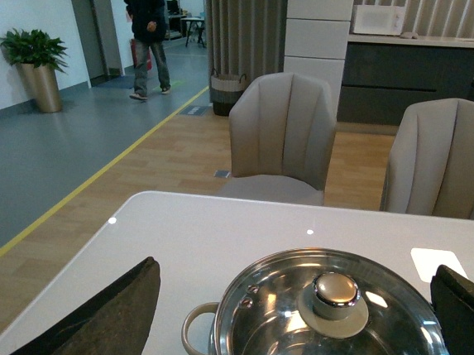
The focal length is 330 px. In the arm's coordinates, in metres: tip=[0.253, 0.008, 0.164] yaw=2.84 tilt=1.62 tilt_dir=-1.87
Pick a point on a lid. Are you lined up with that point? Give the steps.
Lid: pixel (395, 351)
Spot straight below the gripper: below the picture
Offset right in the picture ≈ 0.145 m
Offset up in the picture ≈ 0.167 m
Picture right, in the arm's axes = (cos(yaw), sin(yaw)) = (cos(2.84), sin(2.84)) = (-0.955, 0.297)
Picture up, in the arm's axes = (-sin(yaw), cos(yaw)) = (-0.297, -0.955)
Move = offset right × picture right + offset up × picture up = 0.145 × (-0.955, 0.297) + 0.167 × (-0.297, -0.955) = (-0.188, -0.116) m
Goal = tip + move = (0.253, 0.008) + (-0.188, -0.116) = (0.065, -0.108) m
Distance to move = √((-0.188)² + (-0.116)²) = 0.221 m
Lined up (within 0.02 m)? 0.221 ≥ 0.02, so no
